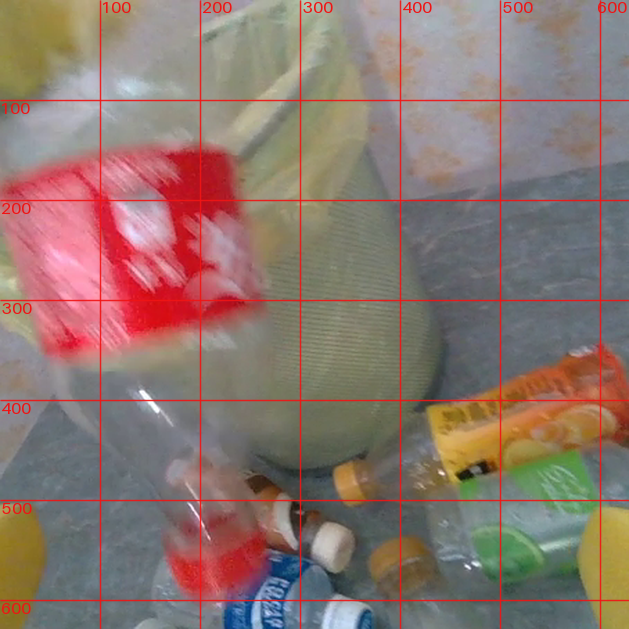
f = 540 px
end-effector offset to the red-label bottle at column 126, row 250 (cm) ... left: 4.5, up: 3.2, forward: 5.6
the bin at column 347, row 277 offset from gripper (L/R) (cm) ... right: 2.1
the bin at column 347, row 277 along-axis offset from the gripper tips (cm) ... 23.2
